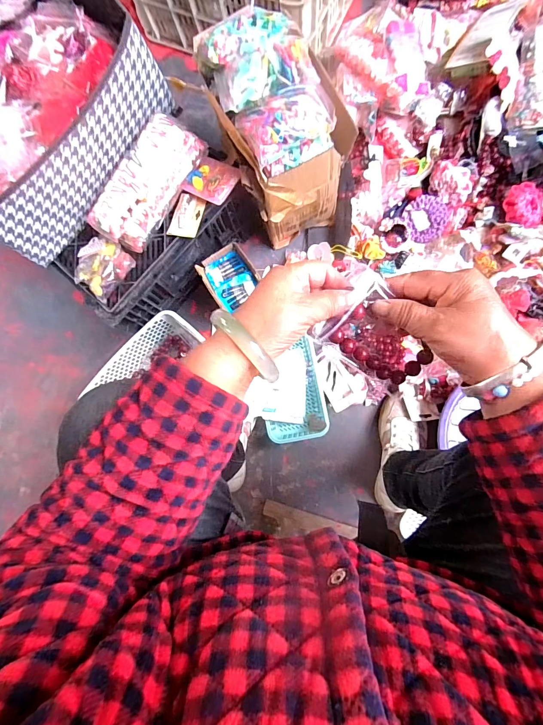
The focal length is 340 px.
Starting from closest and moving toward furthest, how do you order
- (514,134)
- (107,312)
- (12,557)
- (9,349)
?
(12,557), (107,312), (514,134), (9,349)

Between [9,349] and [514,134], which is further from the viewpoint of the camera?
[9,349]

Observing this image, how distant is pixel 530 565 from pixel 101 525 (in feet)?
1.002

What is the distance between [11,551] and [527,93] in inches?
43.75

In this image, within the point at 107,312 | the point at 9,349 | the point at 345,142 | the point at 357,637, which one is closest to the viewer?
the point at 357,637

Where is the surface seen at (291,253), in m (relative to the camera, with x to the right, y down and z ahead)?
(0.047, -0.257, 0.804)

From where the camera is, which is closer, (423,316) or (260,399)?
(423,316)

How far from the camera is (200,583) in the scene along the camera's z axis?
0.747 ft

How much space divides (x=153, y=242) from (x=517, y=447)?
640 mm

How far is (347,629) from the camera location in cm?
18.2

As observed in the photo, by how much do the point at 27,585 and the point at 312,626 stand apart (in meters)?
0.170

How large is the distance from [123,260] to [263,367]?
0.473 metres

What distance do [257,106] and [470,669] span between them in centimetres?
67.8

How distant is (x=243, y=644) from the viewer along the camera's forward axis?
0.176 meters

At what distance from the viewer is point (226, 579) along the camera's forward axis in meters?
0.226

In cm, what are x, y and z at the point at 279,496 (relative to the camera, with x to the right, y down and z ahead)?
(1.7, 29.6, 75.3)

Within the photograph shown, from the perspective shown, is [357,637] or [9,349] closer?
[357,637]

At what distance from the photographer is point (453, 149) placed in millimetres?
758

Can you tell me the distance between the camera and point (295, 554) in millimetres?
258

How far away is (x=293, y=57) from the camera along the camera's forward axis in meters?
0.500

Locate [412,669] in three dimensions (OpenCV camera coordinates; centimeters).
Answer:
(7.2, 15.8, 17.6)

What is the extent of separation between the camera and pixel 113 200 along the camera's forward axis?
585mm

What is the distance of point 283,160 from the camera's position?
569mm
